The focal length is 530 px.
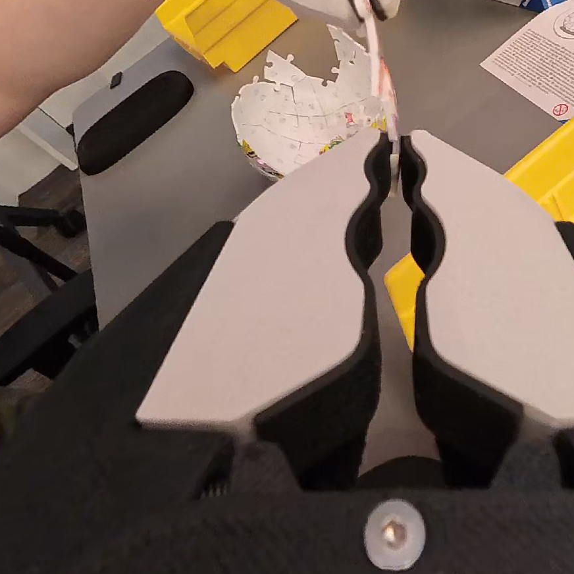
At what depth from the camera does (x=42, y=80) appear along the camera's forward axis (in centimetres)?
38.6

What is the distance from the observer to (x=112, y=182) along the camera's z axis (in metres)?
0.727

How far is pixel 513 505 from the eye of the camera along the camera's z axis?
0.055 metres

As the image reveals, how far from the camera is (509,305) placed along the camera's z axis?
0.077 meters

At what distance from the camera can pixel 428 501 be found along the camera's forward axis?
0.187 feet

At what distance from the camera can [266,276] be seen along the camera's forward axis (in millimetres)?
89

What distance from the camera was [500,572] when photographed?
0.051 m

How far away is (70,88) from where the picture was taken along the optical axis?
2.980m
